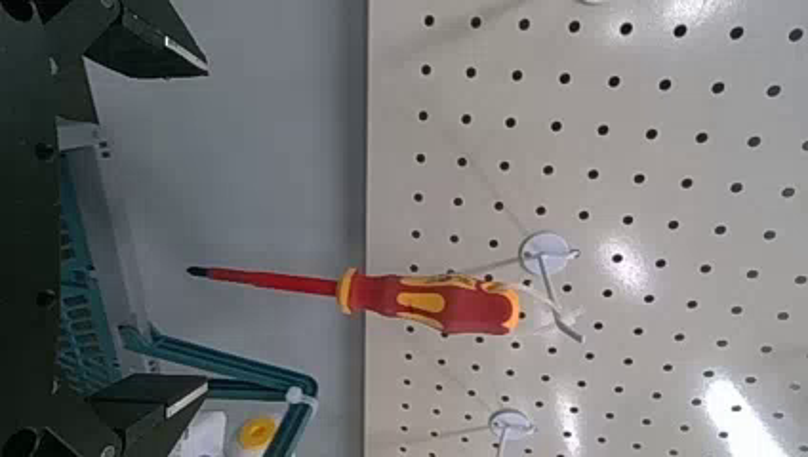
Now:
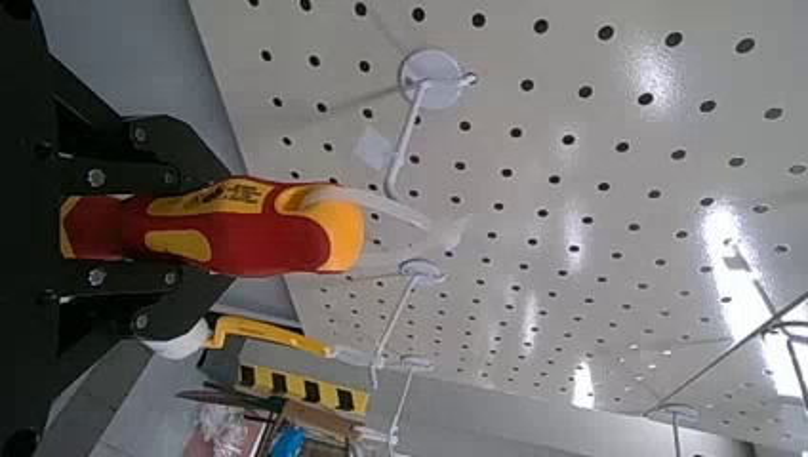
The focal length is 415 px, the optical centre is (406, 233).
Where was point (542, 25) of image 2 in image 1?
[628, 219]
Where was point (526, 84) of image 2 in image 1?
[617, 257]
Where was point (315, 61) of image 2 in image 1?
[455, 239]
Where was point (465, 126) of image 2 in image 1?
[567, 288]
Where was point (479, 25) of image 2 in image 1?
[583, 218]
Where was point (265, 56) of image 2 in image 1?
[415, 234]
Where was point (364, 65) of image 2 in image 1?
[494, 243]
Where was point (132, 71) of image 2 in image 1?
[279, 242]
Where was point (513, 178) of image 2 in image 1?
[604, 330]
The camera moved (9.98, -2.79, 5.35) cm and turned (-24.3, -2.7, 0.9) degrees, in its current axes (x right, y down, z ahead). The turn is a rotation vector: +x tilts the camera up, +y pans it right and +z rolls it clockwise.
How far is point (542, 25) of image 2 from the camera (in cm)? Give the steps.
In image 1: (628, 219)
Lens distortion: small
Corrected for the turn = (628, 219) rotated by (24.3, 2.7, -0.9) degrees = (681, 21)
Shift in x = 681 − 542 = 139 px
Pixels from centre = 681 − 406 = 275 px
Depth = (focal length × move right − pixels from centre × move ahead) / shift = (415 × 9.98 − 275 × 5.35) / 139 = (4141.7 − 1471.25) / 139 = 2670.45 / 139 = 19.2 cm
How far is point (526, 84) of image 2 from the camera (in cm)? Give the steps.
In image 1: (617, 257)
Lens distortion: small
Corrected for the turn = (617, 257) rotated by (24.3, 2.7, -0.9) degrees = (658, 68)
Shift in x = 658 − 526 = 132 px
Pixels from centre = 658 − 406 = 252 px
Depth = (focal length × move right − pixels from centre × move ahead) / shift = (415 × 9.98 − 252 × 5.35) / 132 = (4141.7 − 1348.2) / 132 = 2793.5 / 132 = 21.2 cm
